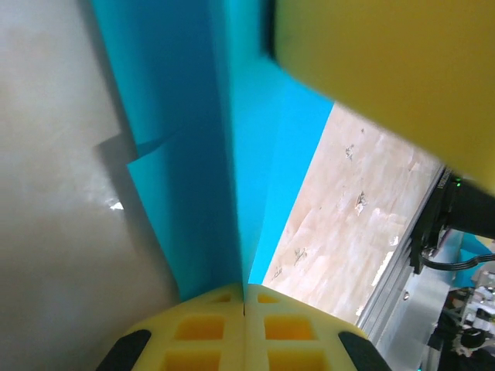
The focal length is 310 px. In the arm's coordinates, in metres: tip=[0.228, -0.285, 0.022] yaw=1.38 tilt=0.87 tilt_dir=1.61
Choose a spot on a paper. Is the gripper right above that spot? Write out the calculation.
Paper: pixel (186, 154)
Going straight down, the gripper lands at: (224, 287)
Error right in the picture ~ -0.018 m
Error up in the picture ~ 0.046 m
Picture right, in the arm's axes = (cos(yaw), sin(yaw)) = (cos(1.38), sin(1.38)) = (0.190, 0.982)
Picture up, in the arm's axes = (-sin(yaw), cos(yaw)) = (-0.982, 0.190)
Move = error right * picture right + error up * picture up = -0.018 * (0.190, 0.982) + 0.046 * (-0.982, 0.190) = (-0.049, -0.009) m
Target = tip + move = (0.228, -0.285) + (-0.049, -0.009) = (0.179, -0.294) m
Length of the move = sqrt((-0.049)**2 + (-0.009)**2) = 0.050 m
Lined up (within 0.02 m)? 0.050 >= 0.02, so no
